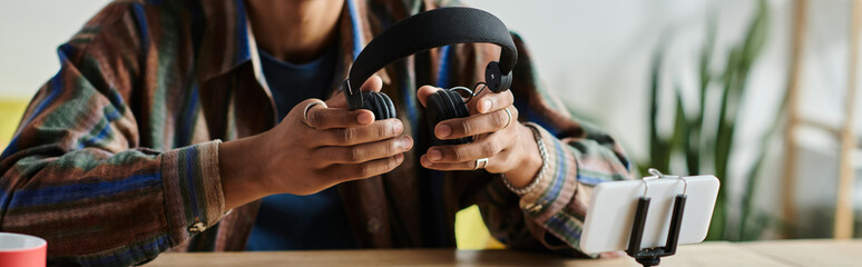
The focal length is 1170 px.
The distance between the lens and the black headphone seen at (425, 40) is 3.5 feet.
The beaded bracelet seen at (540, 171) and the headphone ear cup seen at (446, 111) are 0.6 feet apart.
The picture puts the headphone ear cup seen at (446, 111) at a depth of 3.7 feet.
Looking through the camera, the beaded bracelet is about 4.2 feet away.
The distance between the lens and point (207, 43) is 4.8 feet.
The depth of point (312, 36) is 4.9 feet.
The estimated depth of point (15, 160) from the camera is 4.2 feet.
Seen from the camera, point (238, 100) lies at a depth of 4.8 feet.
